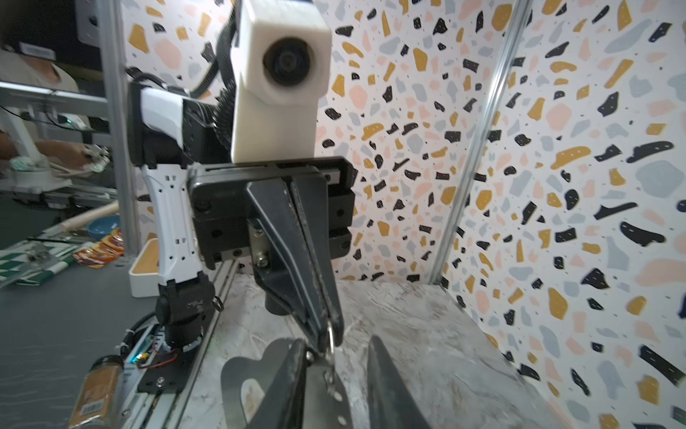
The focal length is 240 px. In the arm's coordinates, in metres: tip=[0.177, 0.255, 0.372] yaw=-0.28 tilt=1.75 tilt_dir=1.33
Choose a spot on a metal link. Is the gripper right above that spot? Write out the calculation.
Metal link: pixel (329, 340)
Spot straight below the gripper: (335, 349)
Offset right in the picture ≈ -0.004 m
Offset up in the picture ≈ -0.001 m
Picture right, in the arm's axes = (cos(yaw), sin(yaw)) = (cos(-0.28), sin(-0.28)) = (0.961, -0.276)
Picture up, in the arm's axes = (-sin(yaw), cos(yaw)) = (0.276, 0.961)
Move = offset right × picture right + offset up × picture up = -0.004 × (0.961, -0.276) + (-0.001) × (0.276, 0.961) = (-0.004, 0.000) m
Goal = tip + move = (0.177, 0.255) + (-0.004, 0.000) = (0.173, 0.255) m
Distance to move = √((-0.004)² + 0.000²) = 0.004 m
Lined up (within 0.02 m)? 0.004 < 0.02, so yes
